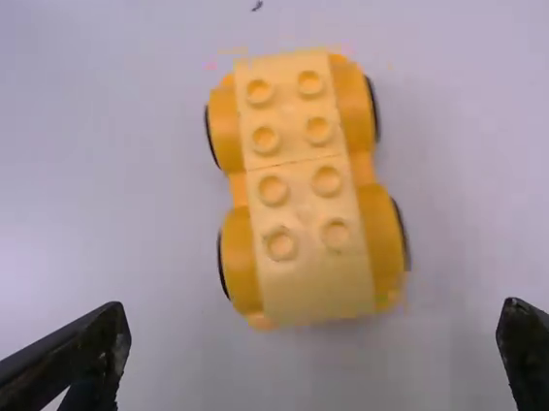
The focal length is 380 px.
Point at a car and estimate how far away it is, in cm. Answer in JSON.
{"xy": [302, 189], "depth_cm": 11.2}
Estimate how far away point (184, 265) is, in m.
0.148
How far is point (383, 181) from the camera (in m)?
0.151
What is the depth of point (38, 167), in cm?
16.3
